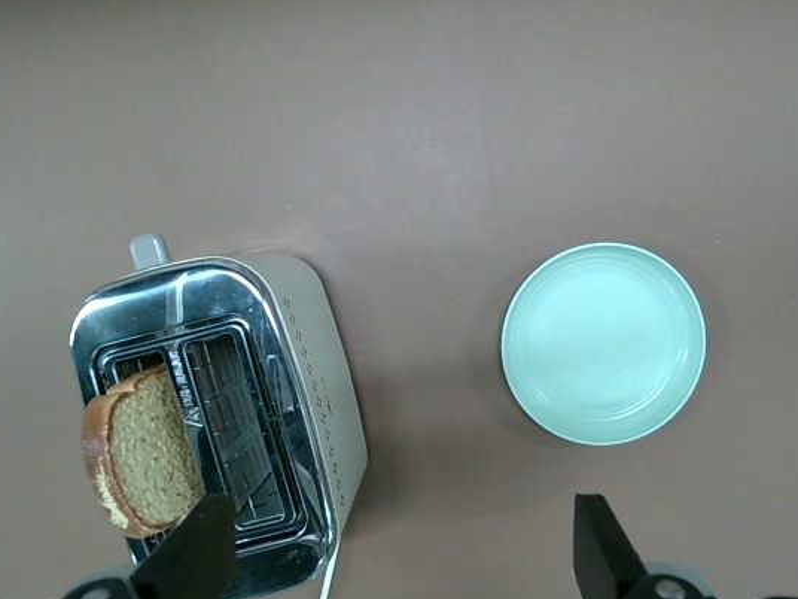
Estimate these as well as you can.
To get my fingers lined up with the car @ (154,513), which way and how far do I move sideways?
I'd need a view that shows the car, and this one doesn't.
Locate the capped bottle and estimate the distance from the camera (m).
I can't answer that: there isn't a capped bottle in the photo.
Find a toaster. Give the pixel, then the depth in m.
(310,371), 0.434 meters
